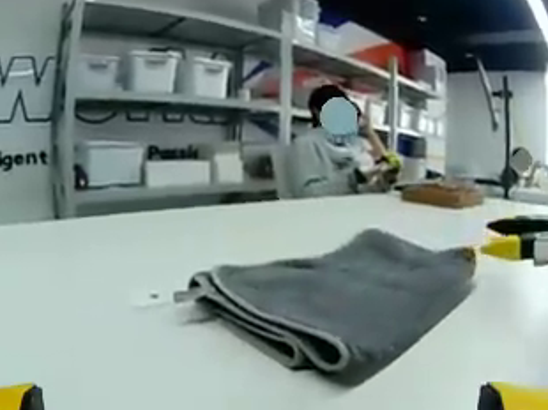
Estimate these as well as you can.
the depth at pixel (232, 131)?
About 3.16 m
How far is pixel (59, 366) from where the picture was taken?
About 0.23 m
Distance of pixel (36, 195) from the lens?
About 2.14 m
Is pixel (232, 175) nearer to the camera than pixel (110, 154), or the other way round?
Pixel (110, 154)
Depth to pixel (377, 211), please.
About 1.11 m
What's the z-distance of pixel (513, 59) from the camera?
About 4.90 m
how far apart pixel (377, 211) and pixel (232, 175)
About 1.78 m
